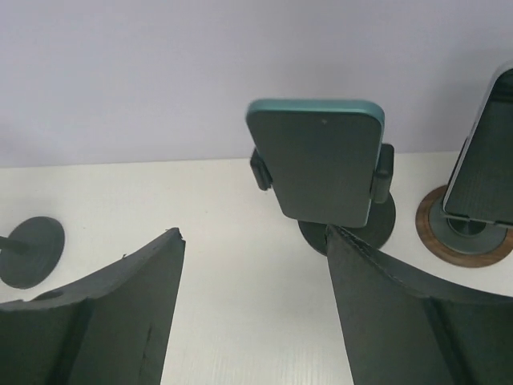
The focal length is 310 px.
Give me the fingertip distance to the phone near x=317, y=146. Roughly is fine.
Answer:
6 centimetres.
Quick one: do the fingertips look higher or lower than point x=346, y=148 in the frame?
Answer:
Lower.
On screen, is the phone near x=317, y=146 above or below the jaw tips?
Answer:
Above.
